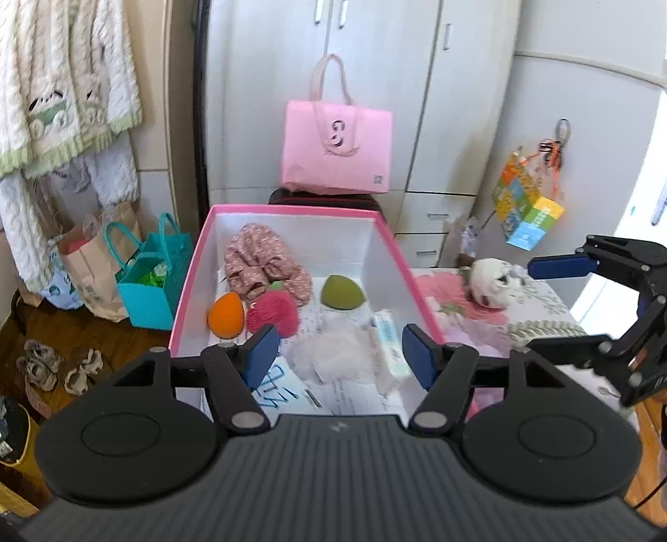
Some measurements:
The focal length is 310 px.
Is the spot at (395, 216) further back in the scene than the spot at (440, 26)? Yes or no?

Yes.

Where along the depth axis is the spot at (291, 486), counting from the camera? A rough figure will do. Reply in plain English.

40 millimetres.

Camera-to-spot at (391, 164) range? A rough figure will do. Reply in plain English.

It's roughly 1040 millimetres from the lens.

